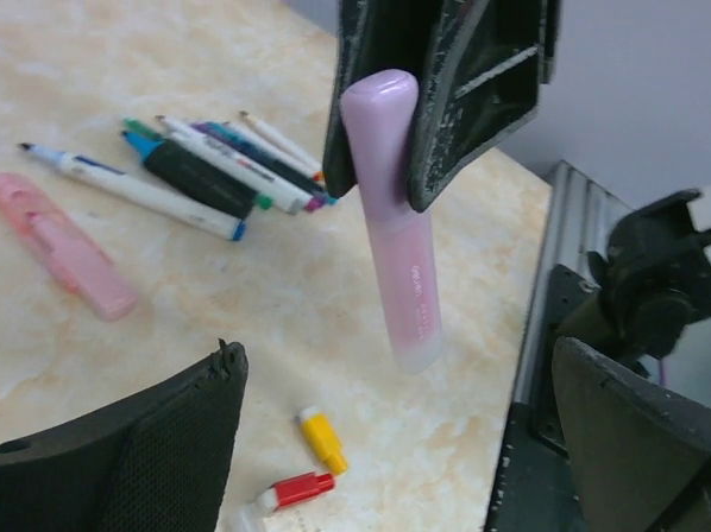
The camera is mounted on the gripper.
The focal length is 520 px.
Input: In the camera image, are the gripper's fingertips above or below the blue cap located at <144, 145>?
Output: The gripper's fingertips appear below the blue cap located at <144, 145> in the camera image.
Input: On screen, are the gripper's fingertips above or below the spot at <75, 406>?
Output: The gripper's fingertips appear above the spot at <75, 406> in the image.
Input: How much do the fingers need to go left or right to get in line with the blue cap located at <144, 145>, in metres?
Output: Roughly 0.176 metres left for the blue cap located at <144, 145>.
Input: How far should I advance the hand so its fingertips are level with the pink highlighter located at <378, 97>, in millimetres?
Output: Around 48 millimetres forward.
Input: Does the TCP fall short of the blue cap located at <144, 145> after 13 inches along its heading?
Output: no
